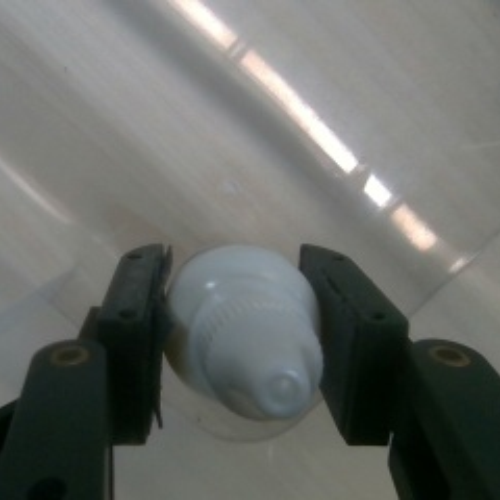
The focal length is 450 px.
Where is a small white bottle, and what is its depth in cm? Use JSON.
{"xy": [242, 348], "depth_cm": 7.1}
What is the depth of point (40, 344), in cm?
15.9
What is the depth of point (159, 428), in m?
0.163
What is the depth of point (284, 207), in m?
0.147
